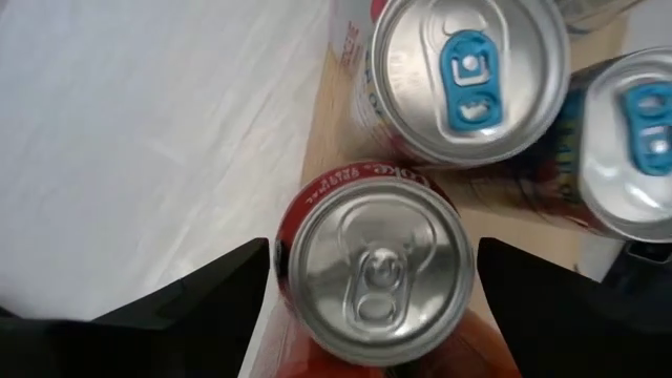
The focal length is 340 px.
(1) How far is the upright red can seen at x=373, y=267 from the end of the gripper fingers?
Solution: 0.013 m
